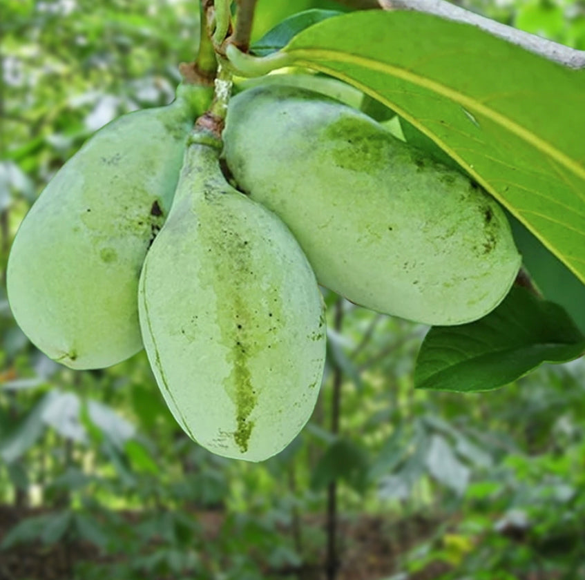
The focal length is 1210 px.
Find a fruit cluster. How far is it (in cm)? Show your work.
Location: (246, 254)
Edge pixels: (7, 282), (505, 223)
Size in the image = sqrt((505 - 7)^2 + (282 - 223)^2) = 501 px
Physical size: about 15.7 cm
Distance from the camera = focal length * physical size / size in the image = 1210 * 15.7 / 501 = 37.9 cm
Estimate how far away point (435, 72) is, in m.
0.35
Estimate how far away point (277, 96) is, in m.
0.41
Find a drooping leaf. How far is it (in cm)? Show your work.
Location: (289, 30)
Edge pixels: (251, 52), (334, 10)
Size in the image = sqrt((334 - 251)^2 + (52 - 10)^2) = 93 px
Physical size: about 3.3 cm
Distance from the camera = focal length * physical size / size in the image = 1210 * 3.3 / 93 = 42.9 cm
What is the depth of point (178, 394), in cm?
36.1
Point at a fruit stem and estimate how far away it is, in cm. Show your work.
Location: (217, 103)
Edge pixels: (211, 132), (226, 68)
Size in the image = sqrt((226 - 211)^2 + (132 - 68)^2) = 66 px
Physical size: about 2.2 cm
Distance from the camera = focal length * physical size / size in the image = 1210 * 2.2 / 66 = 40.3 cm
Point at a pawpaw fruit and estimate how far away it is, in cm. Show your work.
Location: (230, 317)
Edge pixels: (197, 134), (257, 460)
Size in the image = sqrt((257 - 197)^2 + (460 - 134)^2) = 331 px
Physical size: about 9.9 cm
Distance from the camera = focal length * physical size / size in the image = 1210 * 9.9 / 331 = 36.2 cm
